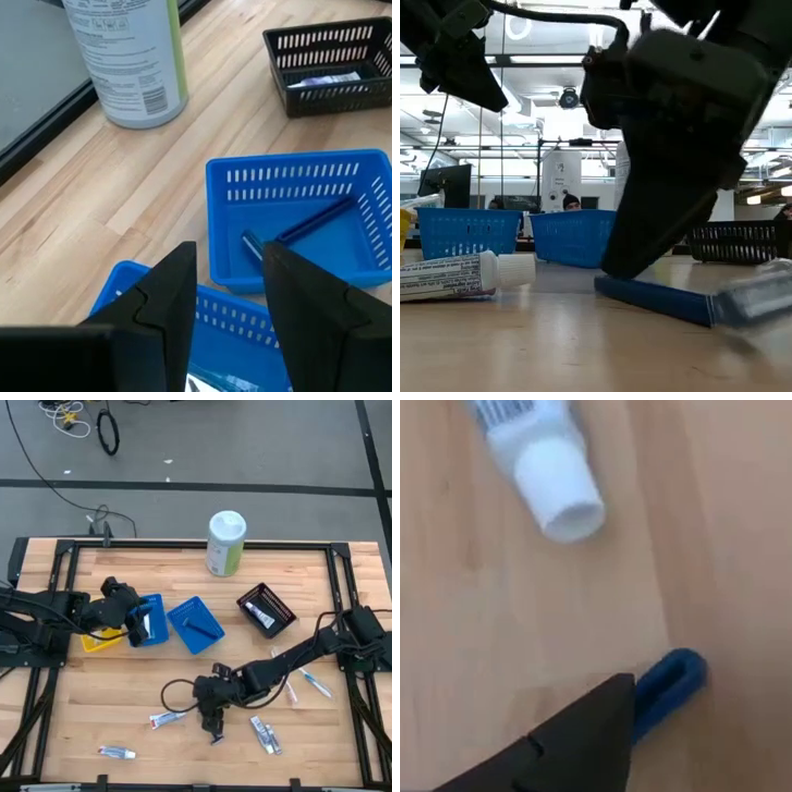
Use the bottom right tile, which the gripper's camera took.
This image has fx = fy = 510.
Prompt: How far is the toothpaste tube at (513,416) from where the picture was taken? I need it in mm.
Response: Around 121 mm

Prompt: I'd like the distance from the camera to point (486,662). I need it in mm.
Response: Around 133 mm

Prompt: How much farther from the camera is point (483,604) than point (763,785)? I need it in mm.
Response: Around 31 mm

Prompt: Depth to point (669,694), please. I need it in mm.
Response: Around 112 mm

Prompt: What's the range from the camera to point (637,518)? I need it in mm.
Response: Around 127 mm

Prompt: Depth estimate for point (753,504), please. I need it in mm.
Response: Around 118 mm

Prompt: From the camera, how far is point (734,543)? I need it in mm.
Response: Around 118 mm

